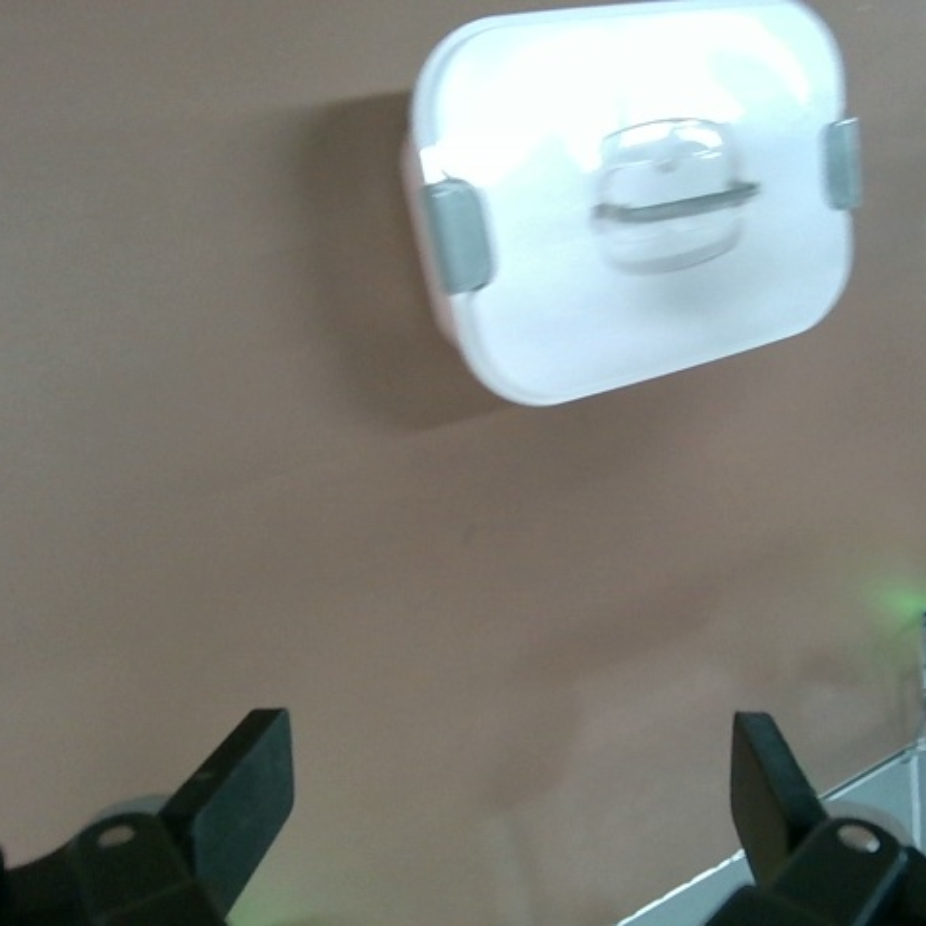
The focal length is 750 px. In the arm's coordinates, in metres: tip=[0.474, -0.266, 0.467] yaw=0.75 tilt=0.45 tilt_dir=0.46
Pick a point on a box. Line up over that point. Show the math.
Box: at (514, 116)
Going straight down, the gripper lands at: (292, 438)
Gap right in the picture ~ 0.132 m
Gap up in the picture ~ 0.212 m
Picture right, in the arm's axes = (cos(yaw), sin(yaw)) = (cos(0.75), sin(0.75)) = (0.732, 0.682)
Picture up, in the arm's axes = (-sin(yaw), cos(yaw)) = (-0.682, 0.732)
Move = gap right * picture right + gap up * picture up = 0.132 * (0.732, 0.682) + 0.212 * (-0.682, 0.732) = (-0.048, 0.245) m
New position = tip + move = (0.474, -0.266) + (-0.048, 0.245) = (0.426, -0.021) m
Length of the move = sqrt((-0.048)**2 + 0.245**2) = 0.250 m
Lined up before the move (within 0.02 m)? 0.250 >= 0.02, so no
